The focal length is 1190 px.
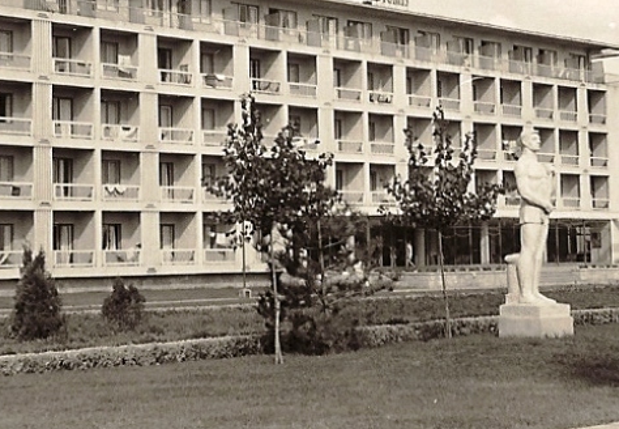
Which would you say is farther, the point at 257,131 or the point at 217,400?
the point at 257,131

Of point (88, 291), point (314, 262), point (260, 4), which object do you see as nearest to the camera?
point (314, 262)

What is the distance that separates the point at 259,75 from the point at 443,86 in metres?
13.0

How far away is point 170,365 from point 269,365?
5.40 ft

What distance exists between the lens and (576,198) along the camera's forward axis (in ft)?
236

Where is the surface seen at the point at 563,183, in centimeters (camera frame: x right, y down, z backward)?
(1555, -187, -7232)

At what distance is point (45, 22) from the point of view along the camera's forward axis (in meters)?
49.4

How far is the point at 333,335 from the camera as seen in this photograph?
66.1 feet

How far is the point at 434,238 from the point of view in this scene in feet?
217

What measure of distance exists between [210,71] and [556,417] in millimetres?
46219

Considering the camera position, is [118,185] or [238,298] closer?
[238,298]

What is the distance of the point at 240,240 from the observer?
19.7 m

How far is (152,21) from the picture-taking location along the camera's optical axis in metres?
53.3

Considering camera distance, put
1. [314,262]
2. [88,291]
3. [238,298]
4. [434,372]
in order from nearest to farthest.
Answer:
1. [434,372]
2. [314,262]
3. [238,298]
4. [88,291]

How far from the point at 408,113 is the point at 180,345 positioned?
148ft

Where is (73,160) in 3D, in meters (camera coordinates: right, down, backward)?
(-10.11, -2.34, -51.75)

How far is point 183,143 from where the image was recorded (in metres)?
54.4

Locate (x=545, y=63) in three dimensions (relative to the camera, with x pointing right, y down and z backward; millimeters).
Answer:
(14379, -9201, -71883)

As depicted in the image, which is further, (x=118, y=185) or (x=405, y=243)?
(x=405, y=243)

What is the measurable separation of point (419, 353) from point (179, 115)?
3752 centimetres

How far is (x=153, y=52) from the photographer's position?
2093 inches

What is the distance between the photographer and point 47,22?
49469 millimetres

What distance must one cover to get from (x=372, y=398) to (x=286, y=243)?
633 cm
